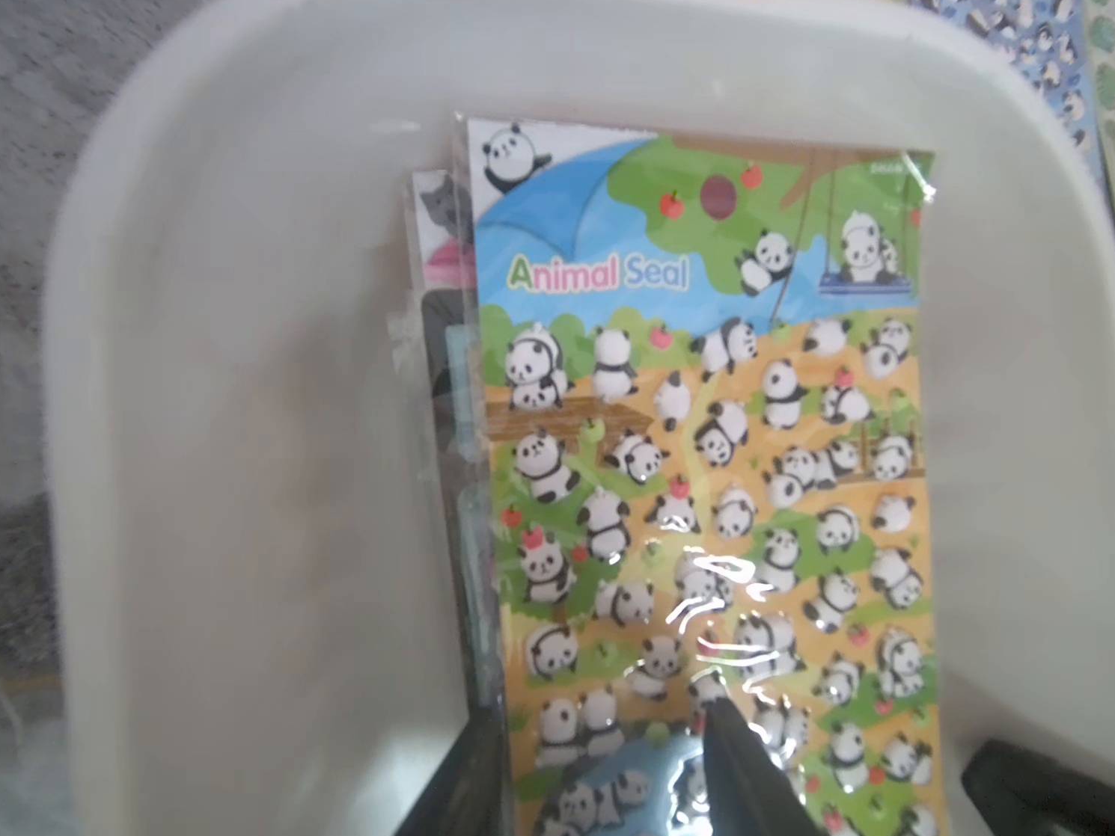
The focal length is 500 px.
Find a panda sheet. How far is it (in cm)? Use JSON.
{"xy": [700, 283], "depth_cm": 9.2}
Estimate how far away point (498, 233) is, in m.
0.086
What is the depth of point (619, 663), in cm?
8.9
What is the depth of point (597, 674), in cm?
8.8
